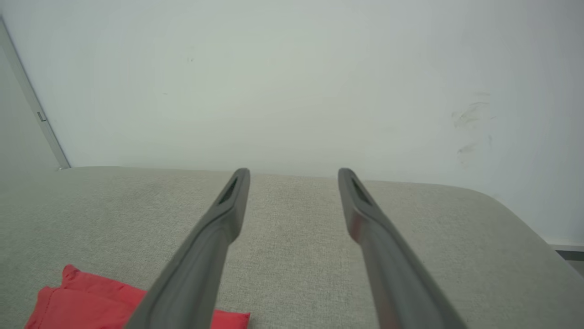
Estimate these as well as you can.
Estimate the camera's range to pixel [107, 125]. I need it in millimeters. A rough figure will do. 756
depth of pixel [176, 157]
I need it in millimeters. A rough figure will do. 751
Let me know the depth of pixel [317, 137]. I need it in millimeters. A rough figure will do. 636
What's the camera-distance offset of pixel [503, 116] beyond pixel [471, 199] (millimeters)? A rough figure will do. 115
